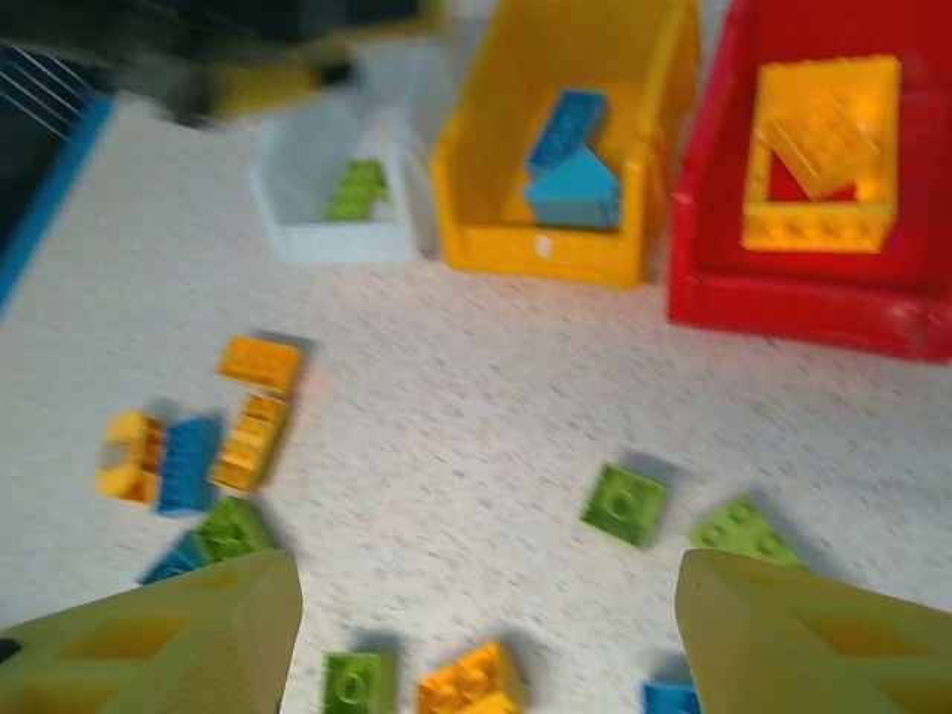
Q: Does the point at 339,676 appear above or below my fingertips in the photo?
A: below
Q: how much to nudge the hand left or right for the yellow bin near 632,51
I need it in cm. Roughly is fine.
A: right: 10 centimeters
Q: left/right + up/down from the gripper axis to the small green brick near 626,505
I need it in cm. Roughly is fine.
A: right: 7 centimeters and down: 11 centimeters
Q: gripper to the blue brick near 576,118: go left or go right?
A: right
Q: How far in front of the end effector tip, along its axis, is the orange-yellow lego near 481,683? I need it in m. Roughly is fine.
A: around 0.10 meters
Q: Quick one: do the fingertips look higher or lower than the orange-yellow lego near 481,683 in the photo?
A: higher
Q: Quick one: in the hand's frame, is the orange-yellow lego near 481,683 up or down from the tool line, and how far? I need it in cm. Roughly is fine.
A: down: 18 centimeters
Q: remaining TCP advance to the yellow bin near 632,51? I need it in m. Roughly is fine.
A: around 0.35 meters
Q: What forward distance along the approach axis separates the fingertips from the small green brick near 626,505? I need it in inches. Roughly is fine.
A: around 6 inches
